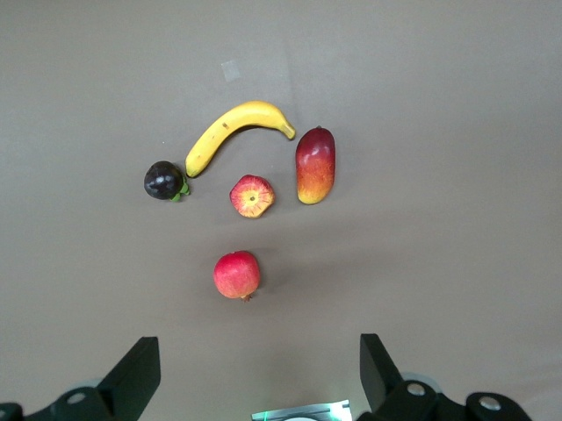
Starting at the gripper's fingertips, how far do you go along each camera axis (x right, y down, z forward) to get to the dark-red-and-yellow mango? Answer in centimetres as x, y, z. (5.8, -15.2, 35.5)
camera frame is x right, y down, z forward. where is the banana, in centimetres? (-4.9, -15.7, 52.8)
